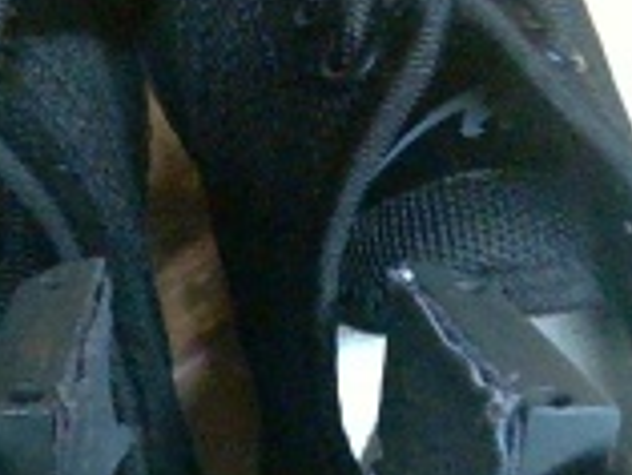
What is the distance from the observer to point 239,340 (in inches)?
8.36

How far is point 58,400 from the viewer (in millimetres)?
73

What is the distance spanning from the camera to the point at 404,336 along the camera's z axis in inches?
3.87

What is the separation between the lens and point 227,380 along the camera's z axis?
0.213 metres

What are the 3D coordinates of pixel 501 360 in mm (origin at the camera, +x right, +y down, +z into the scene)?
(17, 12, 84)

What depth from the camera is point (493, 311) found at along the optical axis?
0.308 ft

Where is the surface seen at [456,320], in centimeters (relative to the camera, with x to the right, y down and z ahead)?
(1.4, 0.8, 9.1)

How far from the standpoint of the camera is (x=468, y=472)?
0.273 ft

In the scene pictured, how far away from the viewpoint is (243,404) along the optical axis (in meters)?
0.211

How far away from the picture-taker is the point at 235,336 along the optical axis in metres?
0.215

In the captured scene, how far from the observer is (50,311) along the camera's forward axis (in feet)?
0.291
